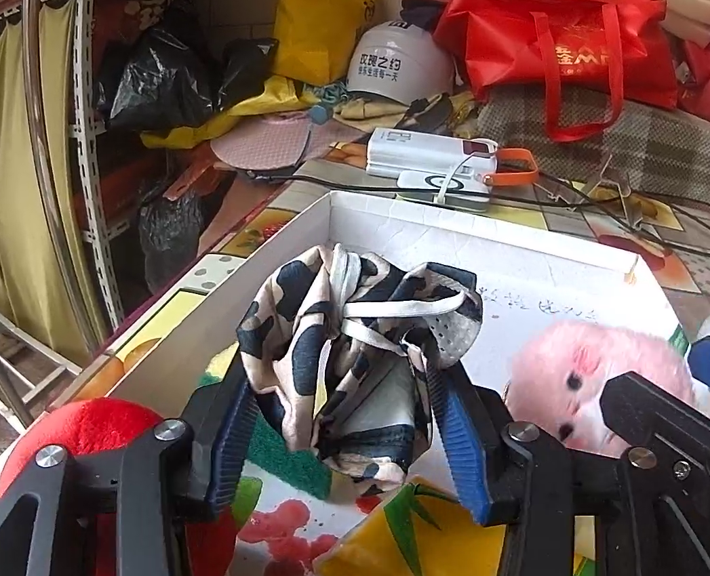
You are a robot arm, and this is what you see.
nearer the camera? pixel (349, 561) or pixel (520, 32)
Pixel (349, 561)

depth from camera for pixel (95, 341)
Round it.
76 cm

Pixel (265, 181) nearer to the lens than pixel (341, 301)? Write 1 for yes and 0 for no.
0

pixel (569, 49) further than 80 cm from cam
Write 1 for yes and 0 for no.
0

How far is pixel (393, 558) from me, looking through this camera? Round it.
10 cm

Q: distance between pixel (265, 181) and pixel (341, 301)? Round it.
68 cm

